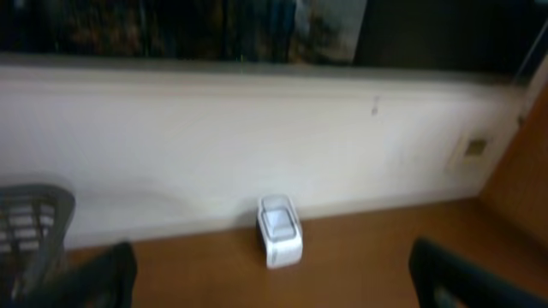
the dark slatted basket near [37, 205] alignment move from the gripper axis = left by 31.7 centimetres, then down by 15.1 centimetres
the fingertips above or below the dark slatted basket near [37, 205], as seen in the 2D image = below
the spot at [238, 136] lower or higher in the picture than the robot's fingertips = higher
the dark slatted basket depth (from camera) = 36.6 centimetres
